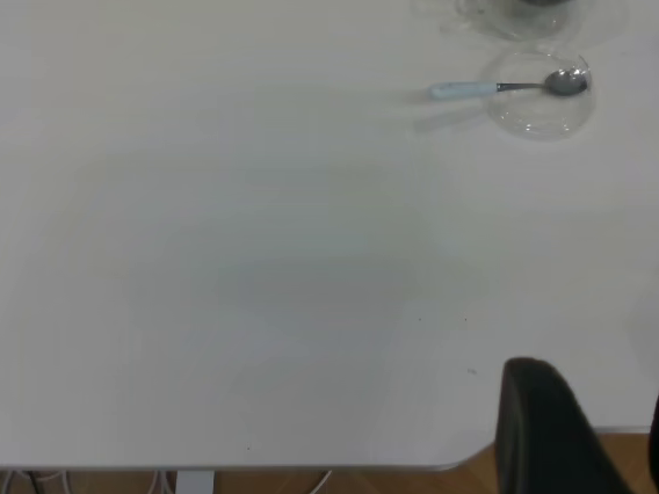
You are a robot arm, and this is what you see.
Operator: Is the gap between the camera and pixel column 19, row 117 smaller than 100 cm?
Robot: yes
Operator: Is the gap between the camera and pixel column 5, row 9 smaller than 36 cm?
Robot: no
Operator: Is the gap between the camera and pixel column 355, row 155 smaller than 100 cm?
Robot: yes
Operator: Is the gap between the camera and pixel column 505, row 358 smaller than 31 cm?
Robot: no
Operator: Is the gap between the camera and pixel column 392, row 390 smaller than 22 cm?
Robot: no
Operator: Is the gap between the camera and pixel column 238, row 118 smaller than 23 cm?
Robot: no
Operator: What's the camera's distance to pixel column 169, row 322?
Robot: 48.2 cm
Operator: Find the distance between pixel column 19, row 117 and pixel column 392, row 390.
Robot: 34.8 cm
